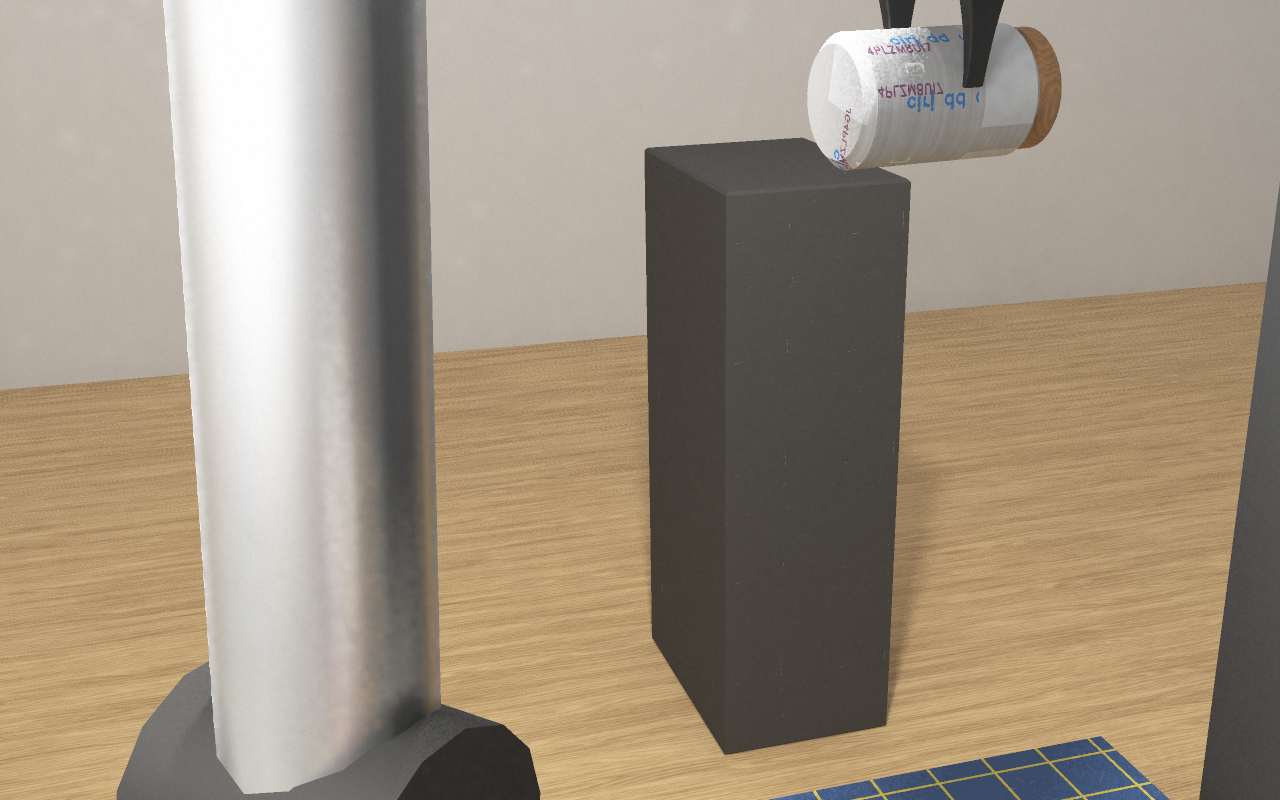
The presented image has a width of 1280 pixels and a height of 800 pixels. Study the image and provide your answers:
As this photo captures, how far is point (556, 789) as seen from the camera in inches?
74.58

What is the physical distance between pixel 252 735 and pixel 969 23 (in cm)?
54.9

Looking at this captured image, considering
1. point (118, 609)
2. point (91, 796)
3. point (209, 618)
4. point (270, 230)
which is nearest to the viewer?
point (270, 230)

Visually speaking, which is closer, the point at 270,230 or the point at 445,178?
the point at 270,230

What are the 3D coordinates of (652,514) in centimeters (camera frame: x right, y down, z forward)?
(1.9, 17.3, 218.4)

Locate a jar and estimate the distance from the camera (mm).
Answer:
(926, 98), 798 mm

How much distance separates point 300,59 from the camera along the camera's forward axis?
37.6 centimetres

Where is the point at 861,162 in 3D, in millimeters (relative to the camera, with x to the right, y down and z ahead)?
(124, -133, 813)

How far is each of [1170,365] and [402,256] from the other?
3.386 meters

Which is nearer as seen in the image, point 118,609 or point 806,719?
point 806,719

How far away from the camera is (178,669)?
2.206 metres

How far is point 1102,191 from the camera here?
13.146 feet

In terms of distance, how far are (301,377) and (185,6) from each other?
102 millimetres

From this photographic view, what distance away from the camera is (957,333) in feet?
12.437

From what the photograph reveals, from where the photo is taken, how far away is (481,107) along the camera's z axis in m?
3.536

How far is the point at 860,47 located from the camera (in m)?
0.794

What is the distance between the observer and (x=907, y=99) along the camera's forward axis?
79.3 centimetres

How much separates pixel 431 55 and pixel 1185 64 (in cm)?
204.2
